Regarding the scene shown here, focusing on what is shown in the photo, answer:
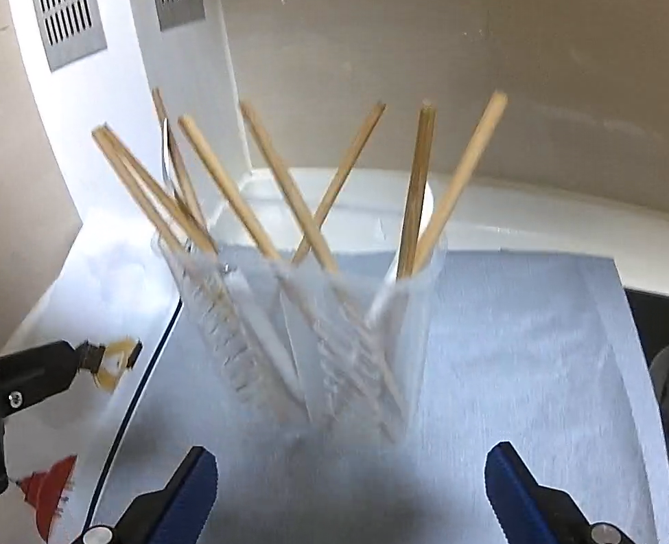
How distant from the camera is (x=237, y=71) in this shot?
42.2 centimetres

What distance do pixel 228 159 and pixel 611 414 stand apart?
16.99 inches

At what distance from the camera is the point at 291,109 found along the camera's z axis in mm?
442

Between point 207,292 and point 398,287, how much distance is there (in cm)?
10.5

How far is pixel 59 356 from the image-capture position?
121 mm

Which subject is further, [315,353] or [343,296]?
[315,353]

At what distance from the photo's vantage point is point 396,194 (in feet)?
1.533

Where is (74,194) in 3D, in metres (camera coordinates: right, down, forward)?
(-0.275, -0.094, 0.386)

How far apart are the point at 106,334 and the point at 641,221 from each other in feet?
1.908

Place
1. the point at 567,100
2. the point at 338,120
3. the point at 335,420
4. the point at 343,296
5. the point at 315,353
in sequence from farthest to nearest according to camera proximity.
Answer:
the point at 338,120 > the point at 567,100 > the point at 335,420 > the point at 315,353 > the point at 343,296

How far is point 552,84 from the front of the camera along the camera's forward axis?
34.9 centimetres

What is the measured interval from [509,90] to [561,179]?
11.6 cm

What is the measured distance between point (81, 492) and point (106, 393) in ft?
0.301

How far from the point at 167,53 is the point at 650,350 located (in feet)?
1.640

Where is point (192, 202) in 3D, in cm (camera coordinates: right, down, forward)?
(-8.4, -4.3, 24.0)

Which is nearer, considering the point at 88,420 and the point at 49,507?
the point at 49,507

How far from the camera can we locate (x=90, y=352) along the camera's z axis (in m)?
0.339

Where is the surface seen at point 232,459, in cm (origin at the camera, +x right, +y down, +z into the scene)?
(-7.2, 12.8, 26.7)

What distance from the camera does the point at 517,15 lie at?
317mm

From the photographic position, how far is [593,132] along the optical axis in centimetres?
36.5

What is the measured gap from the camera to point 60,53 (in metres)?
0.283

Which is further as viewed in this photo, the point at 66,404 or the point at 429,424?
the point at 66,404

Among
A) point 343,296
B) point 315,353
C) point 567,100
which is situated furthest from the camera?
point 567,100
